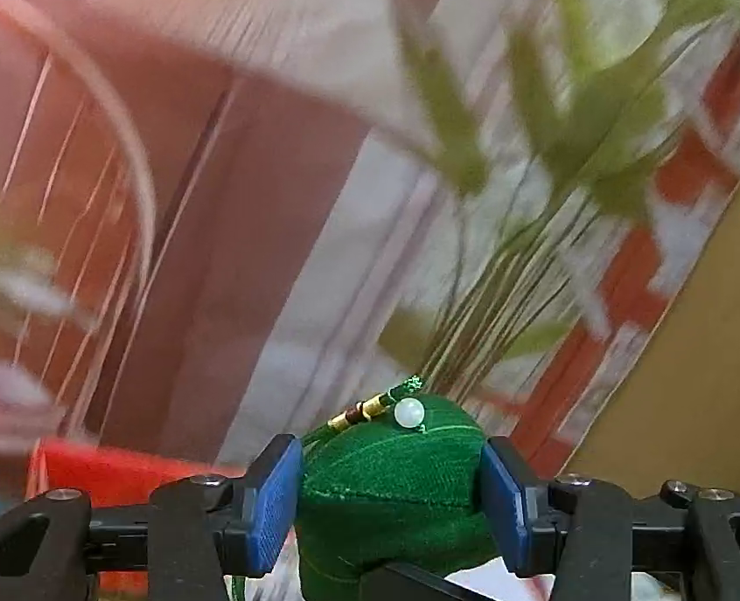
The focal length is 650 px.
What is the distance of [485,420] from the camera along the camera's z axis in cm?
64.3

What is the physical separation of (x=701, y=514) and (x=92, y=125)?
0.43m

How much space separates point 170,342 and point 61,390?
0.350 feet

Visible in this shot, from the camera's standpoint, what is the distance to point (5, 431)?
0.50 meters

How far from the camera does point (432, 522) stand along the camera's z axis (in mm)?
143

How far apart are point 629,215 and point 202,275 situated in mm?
386

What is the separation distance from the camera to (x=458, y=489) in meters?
0.14

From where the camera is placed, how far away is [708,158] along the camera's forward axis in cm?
56.9

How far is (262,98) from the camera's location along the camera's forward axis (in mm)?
437

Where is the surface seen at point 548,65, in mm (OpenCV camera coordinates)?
(141, -189, 483)

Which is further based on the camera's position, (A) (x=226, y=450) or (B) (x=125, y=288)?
(A) (x=226, y=450)

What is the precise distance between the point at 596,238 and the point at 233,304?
32.9 cm

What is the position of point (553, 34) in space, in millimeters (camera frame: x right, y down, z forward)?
(144, -211, 472)

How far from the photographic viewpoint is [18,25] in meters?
0.36

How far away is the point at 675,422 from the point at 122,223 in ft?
2.02

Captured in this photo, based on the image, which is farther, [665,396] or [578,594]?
[665,396]

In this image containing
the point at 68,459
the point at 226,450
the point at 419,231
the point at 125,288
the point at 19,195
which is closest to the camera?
the point at 68,459

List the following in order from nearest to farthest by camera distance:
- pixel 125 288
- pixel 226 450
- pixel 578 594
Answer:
pixel 578 594, pixel 125 288, pixel 226 450

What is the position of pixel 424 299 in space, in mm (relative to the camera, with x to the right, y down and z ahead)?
(47, -1, 559)

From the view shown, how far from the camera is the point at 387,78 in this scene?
1.493 ft

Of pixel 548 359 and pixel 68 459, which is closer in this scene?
pixel 68 459

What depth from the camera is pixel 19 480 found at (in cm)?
52.2

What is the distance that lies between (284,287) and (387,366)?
0.419 feet
